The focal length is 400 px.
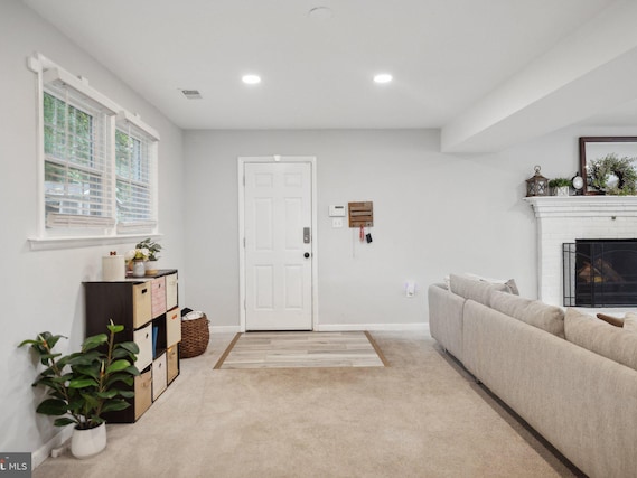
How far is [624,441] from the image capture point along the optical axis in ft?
5.34

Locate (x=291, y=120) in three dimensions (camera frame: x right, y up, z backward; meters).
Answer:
(-0.30, 1.32, -4.48)

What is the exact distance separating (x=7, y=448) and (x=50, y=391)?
1.18ft

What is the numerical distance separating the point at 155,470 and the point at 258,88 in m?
2.88

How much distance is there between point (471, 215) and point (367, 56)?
2.82 metres

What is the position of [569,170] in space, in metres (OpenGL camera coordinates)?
(3.10, 0.84, -5.04)

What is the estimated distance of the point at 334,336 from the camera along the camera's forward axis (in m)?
4.67

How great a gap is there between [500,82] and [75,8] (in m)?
3.10

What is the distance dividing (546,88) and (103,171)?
3.17 metres

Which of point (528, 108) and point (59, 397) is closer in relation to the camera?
point (59, 397)

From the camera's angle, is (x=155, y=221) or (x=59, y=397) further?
(x=155, y=221)

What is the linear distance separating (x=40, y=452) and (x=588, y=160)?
236 inches

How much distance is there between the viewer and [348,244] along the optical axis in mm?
4944

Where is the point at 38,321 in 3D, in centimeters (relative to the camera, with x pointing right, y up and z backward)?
(-153, -45, -218)

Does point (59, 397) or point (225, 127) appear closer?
point (59, 397)

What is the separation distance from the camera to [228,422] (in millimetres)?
2610

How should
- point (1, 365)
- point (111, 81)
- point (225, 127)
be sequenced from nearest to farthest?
point (1, 365) < point (111, 81) < point (225, 127)

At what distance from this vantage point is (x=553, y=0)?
2.18m

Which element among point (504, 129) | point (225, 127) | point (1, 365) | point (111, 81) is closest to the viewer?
point (1, 365)

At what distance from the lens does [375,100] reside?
12.6 ft

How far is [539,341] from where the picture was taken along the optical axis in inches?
88.9

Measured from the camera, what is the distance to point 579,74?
2.49 m

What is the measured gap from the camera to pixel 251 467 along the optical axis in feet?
6.94
